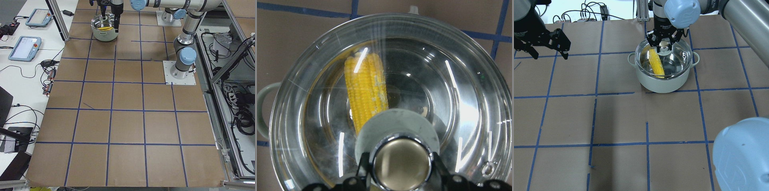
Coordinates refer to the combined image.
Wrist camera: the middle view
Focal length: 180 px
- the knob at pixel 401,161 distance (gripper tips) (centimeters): 2.6
